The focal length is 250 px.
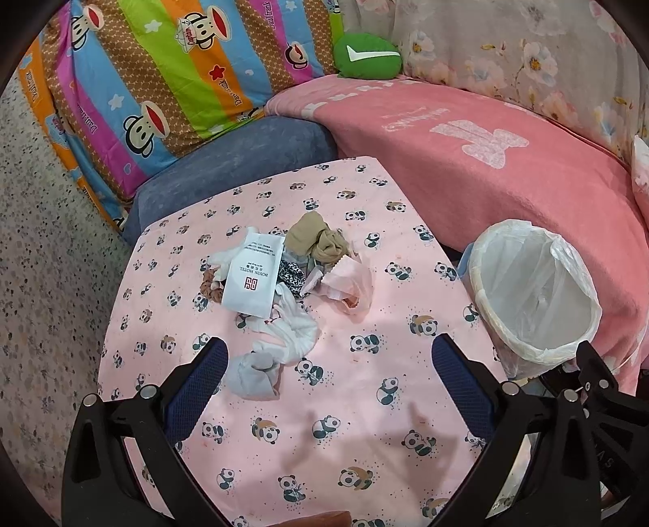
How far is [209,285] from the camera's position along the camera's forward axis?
361 mm

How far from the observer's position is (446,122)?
55.2 centimetres

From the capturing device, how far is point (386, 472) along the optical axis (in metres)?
0.19

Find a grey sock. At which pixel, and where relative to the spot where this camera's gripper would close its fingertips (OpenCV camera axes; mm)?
(254, 375), offset (-81, 83, 111)

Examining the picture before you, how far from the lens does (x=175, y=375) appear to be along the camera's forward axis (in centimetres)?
7.6

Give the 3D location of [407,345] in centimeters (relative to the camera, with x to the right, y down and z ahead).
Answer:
(9.0, 9.3, 27.5)

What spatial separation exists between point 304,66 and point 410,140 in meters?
0.80

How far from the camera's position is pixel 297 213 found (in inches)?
17.82

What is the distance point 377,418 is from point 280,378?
123 mm

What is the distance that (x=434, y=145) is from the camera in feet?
1.56

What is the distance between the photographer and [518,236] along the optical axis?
1.127 feet

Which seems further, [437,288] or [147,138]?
[147,138]

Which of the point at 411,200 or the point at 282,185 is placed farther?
the point at 411,200

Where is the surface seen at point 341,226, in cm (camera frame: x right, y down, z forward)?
(1.8, -6.5, 41.2)

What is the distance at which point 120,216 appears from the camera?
0.77 metres

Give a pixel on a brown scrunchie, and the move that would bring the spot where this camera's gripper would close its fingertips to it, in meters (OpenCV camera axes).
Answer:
[207, 283], offset (-0.197, -0.006, 0.234)

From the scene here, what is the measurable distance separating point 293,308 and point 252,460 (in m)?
0.20

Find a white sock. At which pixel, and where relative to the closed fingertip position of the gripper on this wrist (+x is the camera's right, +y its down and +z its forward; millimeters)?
(292, 333), offset (-45, 46, 160)

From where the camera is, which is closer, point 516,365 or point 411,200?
point 516,365

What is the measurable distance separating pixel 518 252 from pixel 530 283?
0.08 meters
